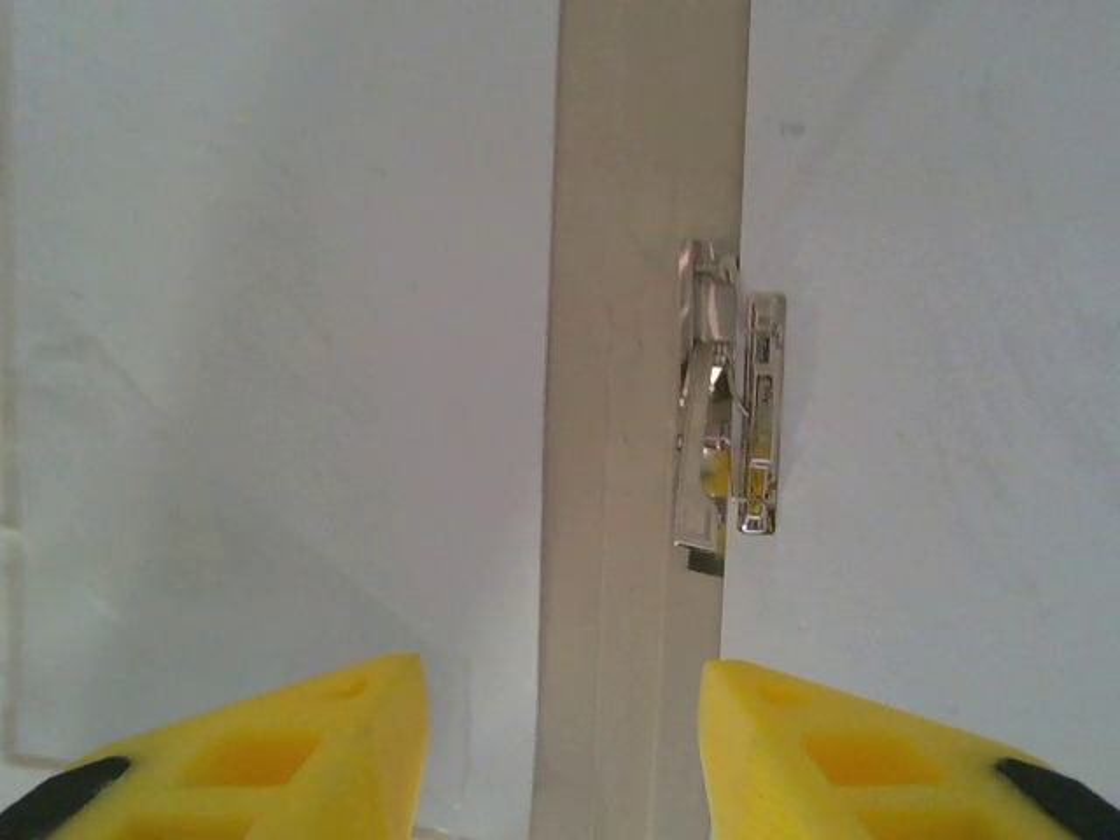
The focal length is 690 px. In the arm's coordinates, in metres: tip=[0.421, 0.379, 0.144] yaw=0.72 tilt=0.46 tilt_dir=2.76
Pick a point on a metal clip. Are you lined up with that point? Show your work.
Metal clip: pixel (728, 394)
Where the gripper would land: (654, 535)
Offset right in the image ≈ 0.023 m
Offset up in the image ≈ 0.044 m
Image right, in the arm's axes = (cos(yaw), sin(yaw)) = (cos(0.72), sin(0.72)) = (0.752, 0.659)
Image up, in the arm's axes = (-sin(yaw), cos(yaw)) = (-0.659, 0.752)
Move = offset right × image right + offset up × image up = 0.023 × (0.752, 0.659) + 0.044 × (-0.659, 0.752) = (-0.012, 0.048) m
Goal = tip + move = (0.421, 0.379) + (-0.012, 0.048) = (0.409, 0.427) m
Length of the move = √((-0.012)² + 0.048²) = 0.049 m
Lined up (within 0.02 m)? 0.049 ≥ 0.02, so no
